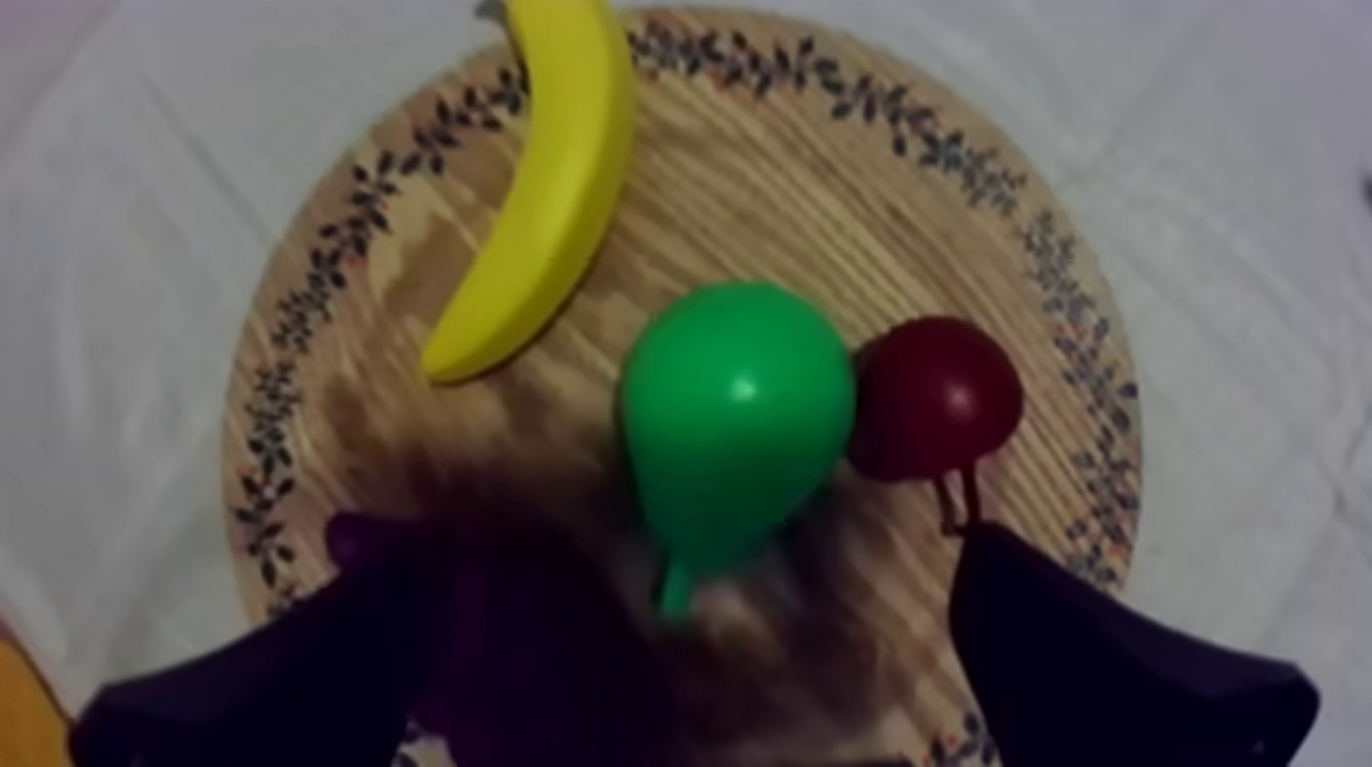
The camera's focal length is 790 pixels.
Straight-line distance, the pear located at [736, 417] to the wooden board located at [878, 207]: 11.0 cm.
Width-wise, the pear located at [736, 417] comes in at 6.2 cm.
In the comparison between the wooden board located at [878, 207] and the small red fruit located at [938, 398], the closer to the camera is the small red fruit.
